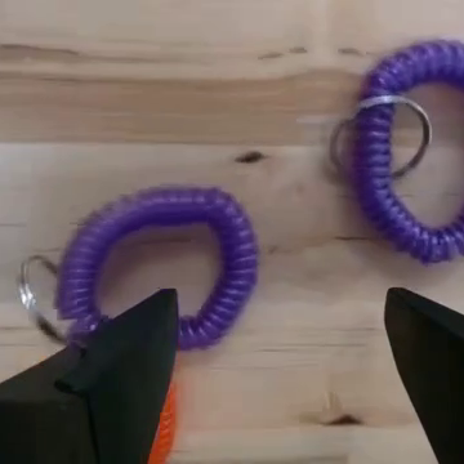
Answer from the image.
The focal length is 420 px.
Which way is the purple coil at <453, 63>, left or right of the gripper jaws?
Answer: I'd say right.
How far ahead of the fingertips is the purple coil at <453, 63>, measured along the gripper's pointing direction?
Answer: It's 13 mm.
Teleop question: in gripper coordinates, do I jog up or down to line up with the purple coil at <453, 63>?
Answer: It's up in the gripper's frame.
